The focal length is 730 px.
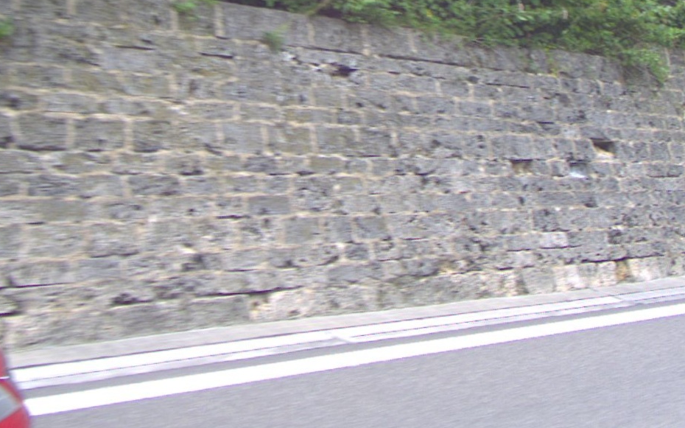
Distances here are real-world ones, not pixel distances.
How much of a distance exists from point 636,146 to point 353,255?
513 centimetres

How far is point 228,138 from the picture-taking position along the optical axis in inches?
256

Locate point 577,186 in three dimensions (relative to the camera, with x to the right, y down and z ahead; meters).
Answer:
(2.88, -0.33, 9.26)

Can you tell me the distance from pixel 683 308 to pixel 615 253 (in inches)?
73.1

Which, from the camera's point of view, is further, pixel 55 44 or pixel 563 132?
pixel 563 132

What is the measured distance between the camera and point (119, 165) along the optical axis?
5.84 m

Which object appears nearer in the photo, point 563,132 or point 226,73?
point 226,73

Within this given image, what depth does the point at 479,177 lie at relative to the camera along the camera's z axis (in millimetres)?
8283

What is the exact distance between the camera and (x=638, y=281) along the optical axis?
9251mm

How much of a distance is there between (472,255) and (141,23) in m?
4.18

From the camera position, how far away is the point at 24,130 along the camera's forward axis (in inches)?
215

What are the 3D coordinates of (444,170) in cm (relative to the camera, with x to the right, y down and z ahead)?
(109, -46, 800)

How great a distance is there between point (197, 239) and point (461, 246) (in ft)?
10.2

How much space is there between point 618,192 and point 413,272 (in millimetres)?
3724

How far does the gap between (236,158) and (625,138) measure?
6.04 metres

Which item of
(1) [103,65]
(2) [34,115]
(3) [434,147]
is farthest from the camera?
(3) [434,147]

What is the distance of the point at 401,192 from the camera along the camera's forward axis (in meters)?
7.54

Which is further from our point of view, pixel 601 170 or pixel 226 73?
pixel 601 170

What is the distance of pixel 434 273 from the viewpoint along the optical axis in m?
7.61

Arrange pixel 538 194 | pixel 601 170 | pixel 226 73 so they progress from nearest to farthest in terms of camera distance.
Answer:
pixel 226 73, pixel 538 194, pixel 601 170

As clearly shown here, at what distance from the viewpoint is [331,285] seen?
687cm

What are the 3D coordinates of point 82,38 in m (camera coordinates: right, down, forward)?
(-2.17, -1.40, 5.82)

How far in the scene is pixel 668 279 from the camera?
31.6 ft
